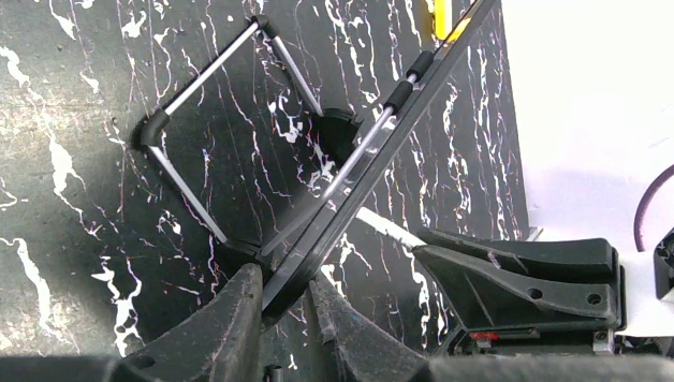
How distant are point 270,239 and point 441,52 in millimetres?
220

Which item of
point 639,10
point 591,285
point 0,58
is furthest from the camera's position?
point 639,10

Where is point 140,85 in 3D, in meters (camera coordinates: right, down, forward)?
(-0.126, -0.068, 0.289)

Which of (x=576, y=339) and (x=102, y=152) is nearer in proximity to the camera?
(x=102, y=152)

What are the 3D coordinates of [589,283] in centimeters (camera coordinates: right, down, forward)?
(16.8, 6.3, 32.4)

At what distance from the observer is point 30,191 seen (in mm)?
236

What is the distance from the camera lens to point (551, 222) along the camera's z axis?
2.845 feet

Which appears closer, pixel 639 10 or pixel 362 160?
pixel 362 160

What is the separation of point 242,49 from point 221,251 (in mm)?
154

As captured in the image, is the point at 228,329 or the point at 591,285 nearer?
the point at 228,329

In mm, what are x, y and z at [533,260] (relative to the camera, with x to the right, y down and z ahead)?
(133, 48, 328)

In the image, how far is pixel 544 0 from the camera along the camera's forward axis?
764 mm

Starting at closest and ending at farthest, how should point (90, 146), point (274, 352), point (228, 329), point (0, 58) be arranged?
point (228, 329)
point (0, 58)
point (90, 146)
point (274, 352)

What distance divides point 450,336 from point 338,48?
39.4 centimetres

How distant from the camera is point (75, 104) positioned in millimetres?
257

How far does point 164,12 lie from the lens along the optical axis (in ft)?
1.001

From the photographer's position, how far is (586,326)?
0.304 meters

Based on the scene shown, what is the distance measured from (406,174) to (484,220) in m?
0.231

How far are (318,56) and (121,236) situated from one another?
0.789 feet

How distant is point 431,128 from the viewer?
1.919 ft

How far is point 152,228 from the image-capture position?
0.292 metres

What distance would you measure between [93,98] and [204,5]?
11.2 centimetres

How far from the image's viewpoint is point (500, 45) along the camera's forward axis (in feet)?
2.505
